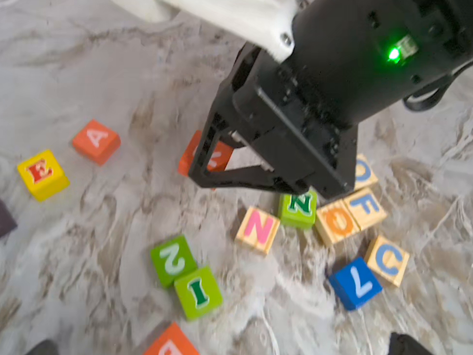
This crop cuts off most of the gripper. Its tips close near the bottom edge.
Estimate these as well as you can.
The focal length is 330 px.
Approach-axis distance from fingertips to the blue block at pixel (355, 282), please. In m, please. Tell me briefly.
Estimated 0.134 metres.

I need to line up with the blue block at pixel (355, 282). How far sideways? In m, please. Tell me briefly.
0.102 metres to the right or so.

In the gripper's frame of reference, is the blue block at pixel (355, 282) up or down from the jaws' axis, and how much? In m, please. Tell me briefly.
Move 0.107 metres down.

